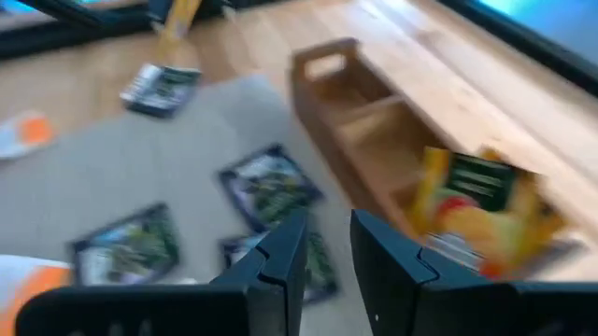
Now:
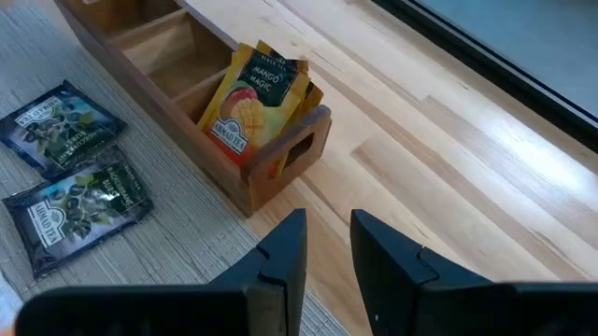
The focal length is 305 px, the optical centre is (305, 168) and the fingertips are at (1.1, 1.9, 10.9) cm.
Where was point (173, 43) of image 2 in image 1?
[378, 126]
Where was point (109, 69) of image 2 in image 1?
[316, 139]
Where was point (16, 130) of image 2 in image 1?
[239, 180]
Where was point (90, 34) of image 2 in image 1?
[310, 104]
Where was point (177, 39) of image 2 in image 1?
[382, 123]
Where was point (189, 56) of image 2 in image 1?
[386, 138]
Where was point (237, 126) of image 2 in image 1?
[463, 241]
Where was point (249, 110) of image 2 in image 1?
[471, 221]
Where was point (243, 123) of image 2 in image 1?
[468, 237]
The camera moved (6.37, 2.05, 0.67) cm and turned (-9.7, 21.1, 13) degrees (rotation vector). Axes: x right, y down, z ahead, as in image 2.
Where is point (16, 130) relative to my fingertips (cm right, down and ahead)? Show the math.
In image 1: (239, 180)
Lens distortion: small
Corrected for the turn = (239, 180) rotated by (9.7, -21.1, -13) degrees = (104, 157)
Shift in x = 104 - 16 = 88 px
Pixels from centre = 104 - 305 = -201 px
Depth = (focal length * move right - pixels from centre * move ahead) / shift = (305 * 6.37 - (-201) * 0.67) / 88 = (1942.85 - (-134.67)) / 88 = 2077.52 / 88 = 23.6 cm
Right of the camera ≈ -22.7 cm
Down from the camera ≈ -3.0 cm
From the fingertips = (right, down, depth) - fingertips = (-22.7, -3.0, 23.6) - (1.1, 1.9, 10.9) = (-23.8, -4.9, 12.7) cm
If I closed now, would that point be between the fingertips? no
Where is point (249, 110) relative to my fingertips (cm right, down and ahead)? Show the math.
In image 1: (471, 221)
Lens distortion: small
Corrected for the turn = (471, 221) rotated by (9.7, -21.1, -13) degrees = (346, 144)
Shift in x = 346 - 249 = 97 px
Pixels from centre = 346 - 305 = 41 px
Depth = (focal length * move right - pixels from centre * move ahead) / shift = (305 * 6.37 - 41 * 0.67) / 97 = (1942.85 - 27.47) / 97 = 1915.38 / 97 = 19.7 cm
Right of the camera = (x - centre x) * depth / focal length = (249 - 305) * 19.7 / 305 = -3.6 cm
Down from the camera = (y - centre y) * depth / focal length = (110 - 168) * 19.7 / 305 = -3.7 cm
From the fingertips = (right, down, depth) - fingertips = (-3.6, -3.7, 19.7) - (1.1, 1.9, 10.9) = (-4.7, -5.6, 8.8) cm
If I closed now, would that point be between the fingertips? no
